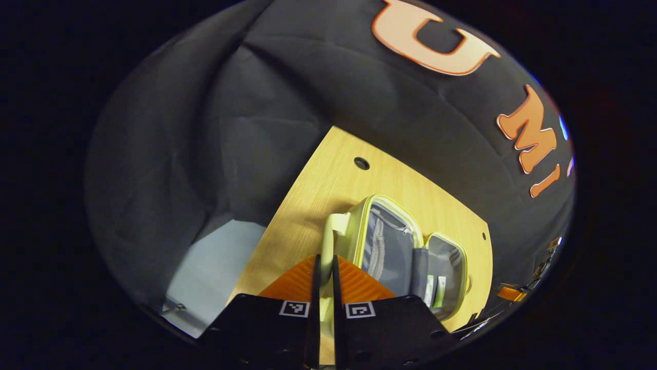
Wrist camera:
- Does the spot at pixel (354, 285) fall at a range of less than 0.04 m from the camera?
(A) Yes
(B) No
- B
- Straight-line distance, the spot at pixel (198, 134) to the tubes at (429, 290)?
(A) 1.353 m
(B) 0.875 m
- B
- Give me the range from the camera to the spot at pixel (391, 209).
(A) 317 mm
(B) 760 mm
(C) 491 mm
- A
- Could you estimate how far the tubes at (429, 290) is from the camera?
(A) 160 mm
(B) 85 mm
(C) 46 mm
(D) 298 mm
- D
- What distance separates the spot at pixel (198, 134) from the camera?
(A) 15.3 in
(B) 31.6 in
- A
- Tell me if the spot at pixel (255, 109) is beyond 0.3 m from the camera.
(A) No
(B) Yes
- B
